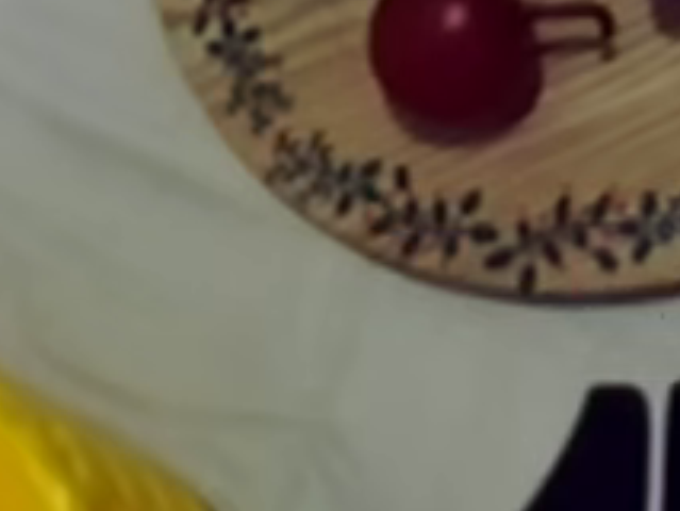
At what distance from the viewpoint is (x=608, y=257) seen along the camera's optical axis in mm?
350

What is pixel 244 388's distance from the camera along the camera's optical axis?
40.8 cm

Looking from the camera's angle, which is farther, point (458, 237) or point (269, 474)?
point (269, 474)

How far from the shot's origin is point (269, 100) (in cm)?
40.2

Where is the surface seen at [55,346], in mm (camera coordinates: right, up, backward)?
(-104, -33, -442)

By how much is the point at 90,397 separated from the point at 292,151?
118 mm

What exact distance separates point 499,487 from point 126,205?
0.537ft

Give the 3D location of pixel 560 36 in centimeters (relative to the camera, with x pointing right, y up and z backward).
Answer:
(6.7, 6.7, -37.1)

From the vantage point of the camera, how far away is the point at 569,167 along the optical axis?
360mm

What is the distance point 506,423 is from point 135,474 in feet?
0.369

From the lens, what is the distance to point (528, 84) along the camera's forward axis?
35.5cm

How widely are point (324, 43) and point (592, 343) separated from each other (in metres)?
0.130

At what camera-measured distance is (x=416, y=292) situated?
1.266 ft

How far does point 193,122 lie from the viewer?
42.4 cm

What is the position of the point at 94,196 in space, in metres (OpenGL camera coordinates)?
(-0.089, 0.020, -0.440)

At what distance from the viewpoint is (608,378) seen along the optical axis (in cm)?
35.8

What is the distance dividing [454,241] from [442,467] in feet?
0.231

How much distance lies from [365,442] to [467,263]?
0.222ft

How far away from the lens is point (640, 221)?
0.348m
